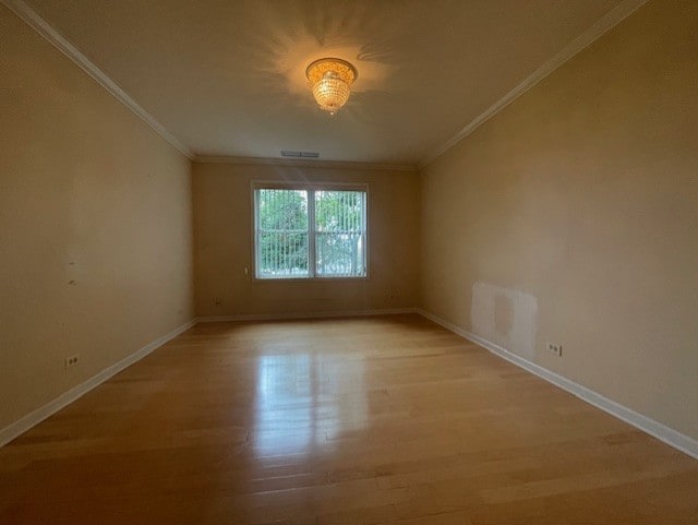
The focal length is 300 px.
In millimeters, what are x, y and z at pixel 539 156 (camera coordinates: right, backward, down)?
(1786, -2801, -993)

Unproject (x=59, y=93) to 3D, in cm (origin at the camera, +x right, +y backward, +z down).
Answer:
(-219, -225, -128)

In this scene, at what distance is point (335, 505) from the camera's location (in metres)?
1.37

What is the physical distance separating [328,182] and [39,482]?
4.81 metres

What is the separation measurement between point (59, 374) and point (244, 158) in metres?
3.88

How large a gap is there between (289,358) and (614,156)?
3380 mm

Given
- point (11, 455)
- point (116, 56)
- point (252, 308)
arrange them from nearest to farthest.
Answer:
point (11, 455) < point (116, 56) < point (252, 308)

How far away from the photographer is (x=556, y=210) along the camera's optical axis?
2.62 meters

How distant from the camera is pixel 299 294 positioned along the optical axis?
5.38 m

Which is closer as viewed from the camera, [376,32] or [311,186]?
[376,32]

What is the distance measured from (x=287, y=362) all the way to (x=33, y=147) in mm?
2659

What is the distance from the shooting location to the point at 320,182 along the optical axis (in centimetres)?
538

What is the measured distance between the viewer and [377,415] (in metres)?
2.15

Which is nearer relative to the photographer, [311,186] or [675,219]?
[675,219]

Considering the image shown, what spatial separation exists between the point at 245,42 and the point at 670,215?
10.2 feet

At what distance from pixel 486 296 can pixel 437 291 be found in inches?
52.9

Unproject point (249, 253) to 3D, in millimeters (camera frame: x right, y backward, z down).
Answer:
(-1743, -5211, -152)

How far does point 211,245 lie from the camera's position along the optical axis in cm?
508

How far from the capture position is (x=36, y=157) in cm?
205

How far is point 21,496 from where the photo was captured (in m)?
1.41

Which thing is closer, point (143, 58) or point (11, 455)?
point (11, 455)

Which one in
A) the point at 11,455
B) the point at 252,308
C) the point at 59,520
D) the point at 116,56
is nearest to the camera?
the point at 59,520

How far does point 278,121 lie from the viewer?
12.0 ft
